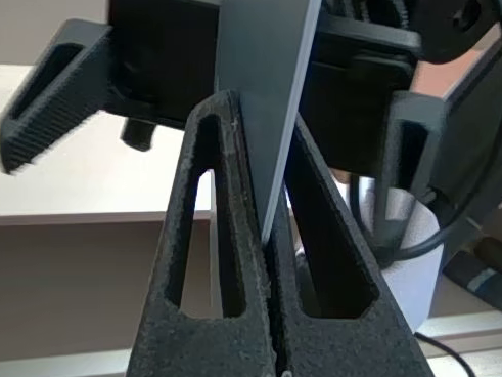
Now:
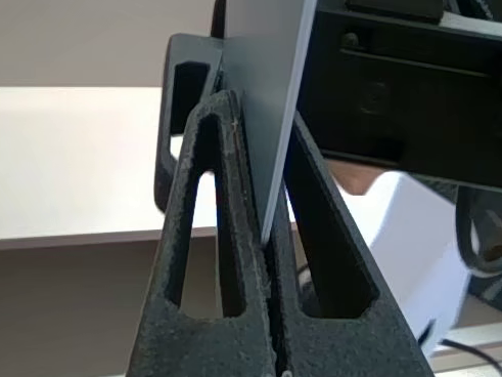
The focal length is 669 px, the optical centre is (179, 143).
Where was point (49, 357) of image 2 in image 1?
[41, 331]
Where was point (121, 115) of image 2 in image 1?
hidden
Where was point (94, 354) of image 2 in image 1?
[85, 330]
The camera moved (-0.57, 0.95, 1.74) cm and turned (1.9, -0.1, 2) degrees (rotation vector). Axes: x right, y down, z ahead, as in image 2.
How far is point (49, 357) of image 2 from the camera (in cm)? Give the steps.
In image 1: (41, 331)
Lens distortion: small
Without the rotation = (41, 331) rotated by (-1.9, 0.1, -2) degrees = (48, 360)
Parallax in y = 360 - 357 = 3 px, too small to triangulate
Depth by eye ≈ 114.0 cm
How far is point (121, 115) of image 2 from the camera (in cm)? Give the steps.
In image 1: hidden, so can't triangulate
Depth by eye ≈ 122.1 cm
